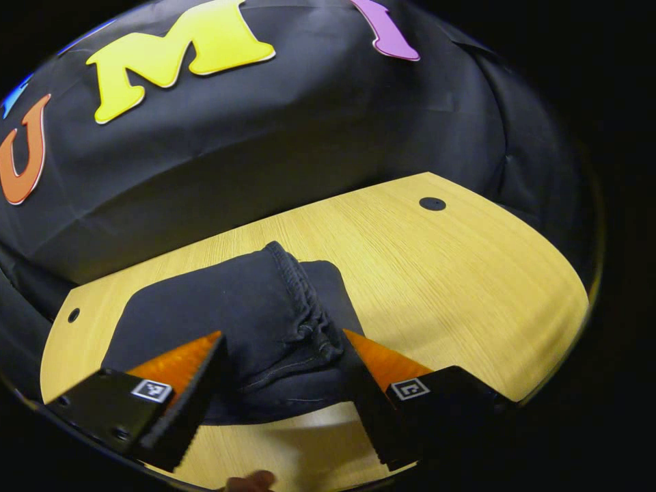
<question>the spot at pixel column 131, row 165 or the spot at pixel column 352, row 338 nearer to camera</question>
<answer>spot at pixel column 352, row 338</answer>
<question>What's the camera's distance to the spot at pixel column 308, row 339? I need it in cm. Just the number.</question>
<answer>16.9</answer>
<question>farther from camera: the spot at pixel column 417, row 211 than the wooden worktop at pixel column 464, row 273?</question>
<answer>Yes</answer>
